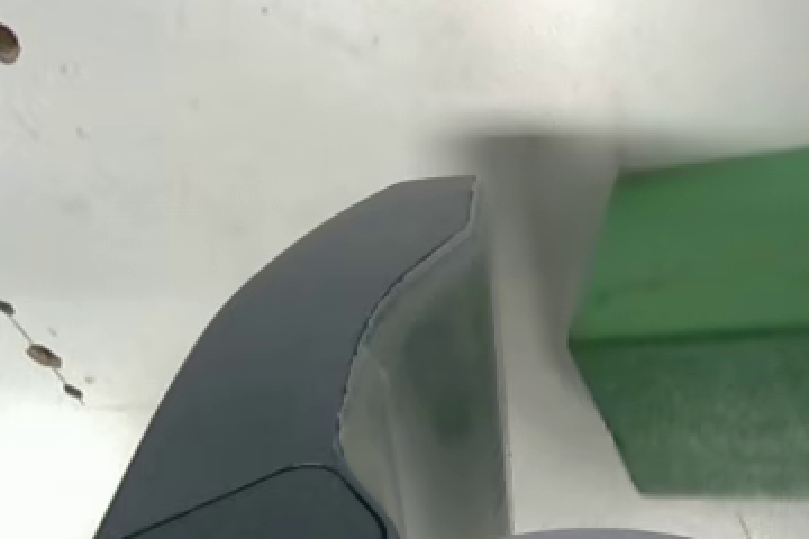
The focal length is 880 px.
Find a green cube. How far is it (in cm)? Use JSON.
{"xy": [729, 326], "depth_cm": 11.7}
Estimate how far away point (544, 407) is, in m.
0.206
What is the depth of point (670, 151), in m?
0.147
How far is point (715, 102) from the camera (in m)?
0.138
